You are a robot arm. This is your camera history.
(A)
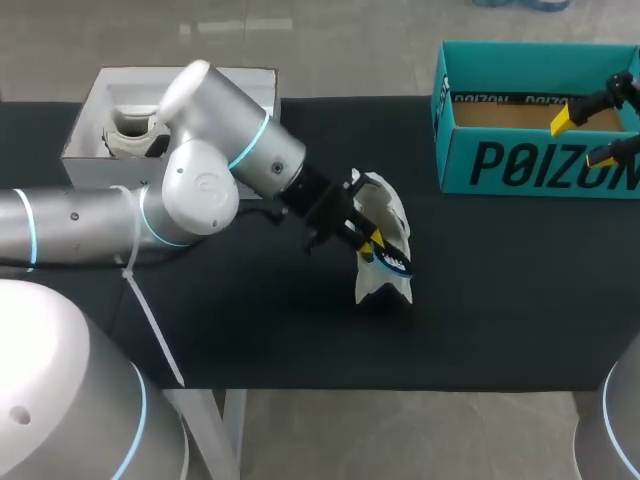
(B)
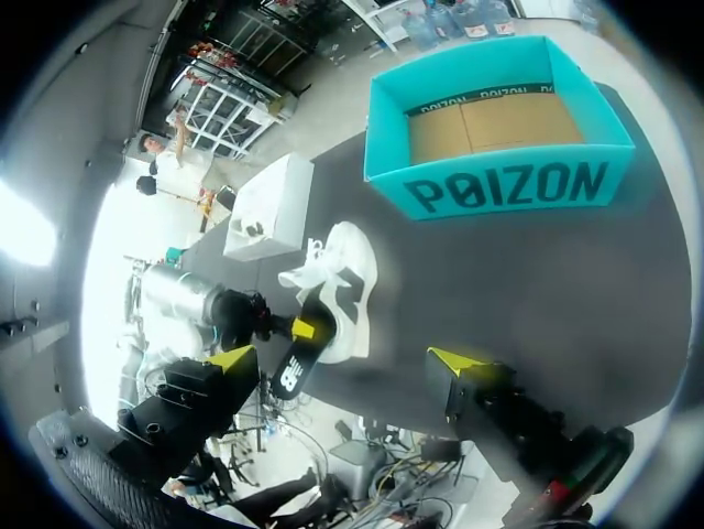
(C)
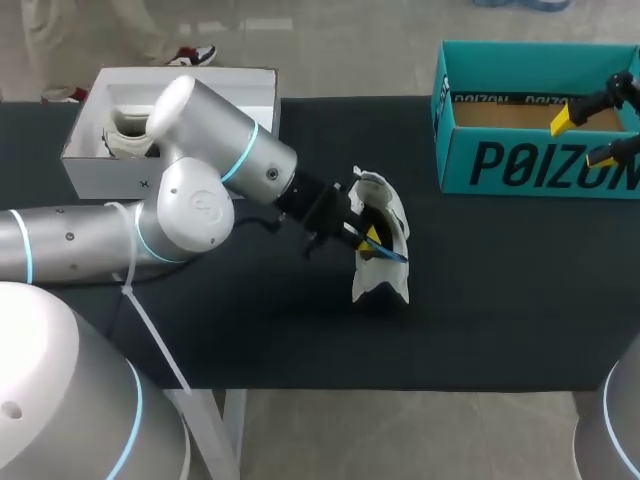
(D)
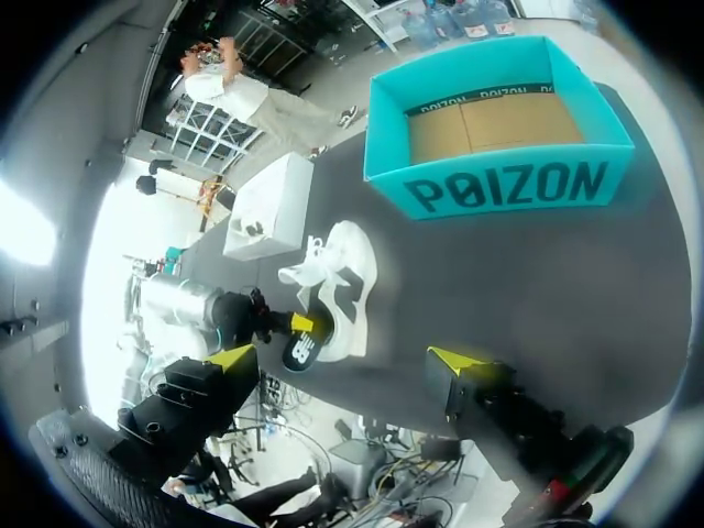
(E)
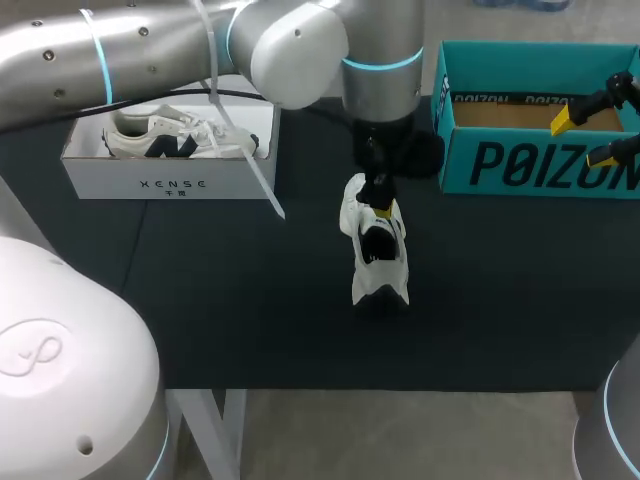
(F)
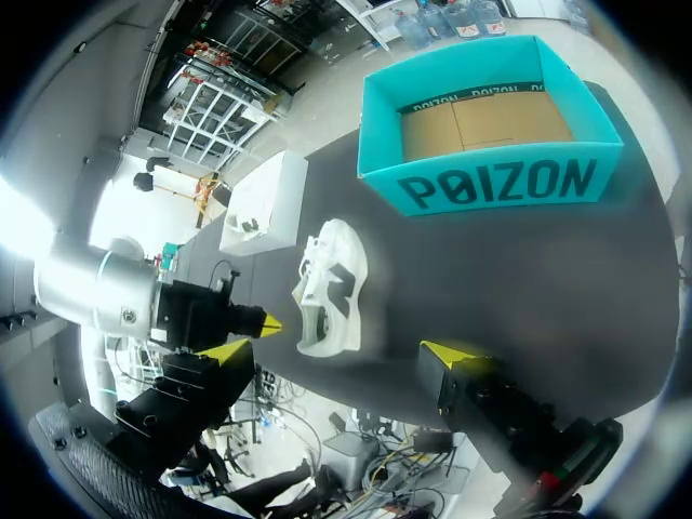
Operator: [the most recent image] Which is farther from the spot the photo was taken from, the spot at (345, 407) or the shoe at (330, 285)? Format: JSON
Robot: {"estimate": "spot at (345, 407)"}
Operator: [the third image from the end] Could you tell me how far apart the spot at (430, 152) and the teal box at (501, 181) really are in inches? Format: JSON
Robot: {"estimate_in": 8.6}
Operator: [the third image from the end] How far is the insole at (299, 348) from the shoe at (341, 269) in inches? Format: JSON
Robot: {"estimate_in": 6.4}
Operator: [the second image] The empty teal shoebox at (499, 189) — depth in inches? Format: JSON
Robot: {"estimate_in": 10.2}
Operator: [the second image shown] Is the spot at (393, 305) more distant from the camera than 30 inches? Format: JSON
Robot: {"estimate": false}
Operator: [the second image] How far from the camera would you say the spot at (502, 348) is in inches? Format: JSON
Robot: {"estimate_in": 11.0}
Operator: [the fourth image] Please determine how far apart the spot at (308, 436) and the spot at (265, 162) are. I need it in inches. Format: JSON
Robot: {"estimate_in": 131.3}
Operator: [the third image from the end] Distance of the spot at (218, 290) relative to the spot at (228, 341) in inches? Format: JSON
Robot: {"estimate_in": 4.5}
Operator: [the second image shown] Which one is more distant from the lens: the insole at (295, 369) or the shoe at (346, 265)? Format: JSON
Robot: {"estimate": "shoe"}
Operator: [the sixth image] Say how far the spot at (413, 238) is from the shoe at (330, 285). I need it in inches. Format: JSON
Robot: {"estimate_in": 7.1}
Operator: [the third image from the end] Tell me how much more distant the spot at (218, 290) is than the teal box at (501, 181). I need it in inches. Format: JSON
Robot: {"estimate_in": 6.7}
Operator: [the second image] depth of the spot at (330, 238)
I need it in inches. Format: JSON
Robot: {"estimate_in": 19.3}
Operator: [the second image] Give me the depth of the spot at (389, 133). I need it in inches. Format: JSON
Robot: {"estimate_in": 15.3}
